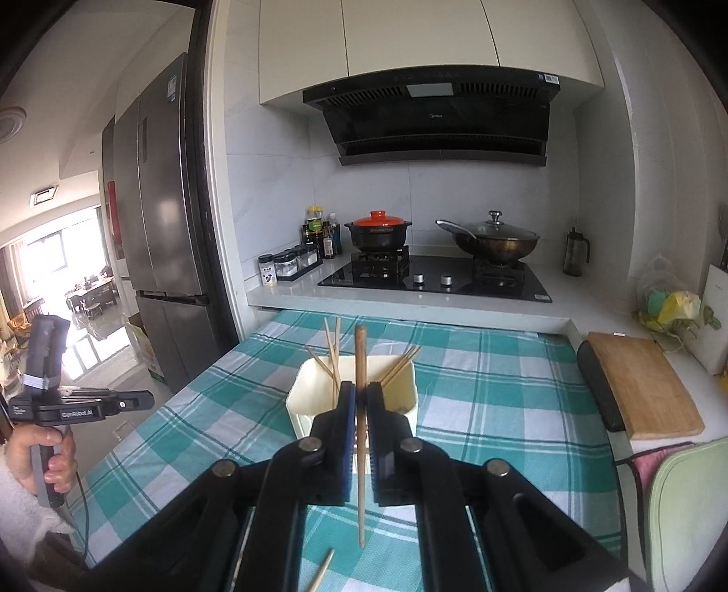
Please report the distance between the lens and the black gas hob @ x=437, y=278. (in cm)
91.0
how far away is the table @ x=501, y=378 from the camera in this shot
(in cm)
51.3
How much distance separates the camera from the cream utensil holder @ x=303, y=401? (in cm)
36.9
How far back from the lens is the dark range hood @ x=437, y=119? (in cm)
83.6
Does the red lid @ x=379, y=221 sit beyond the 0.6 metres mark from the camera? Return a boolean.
true
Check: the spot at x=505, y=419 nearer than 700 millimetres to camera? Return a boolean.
true
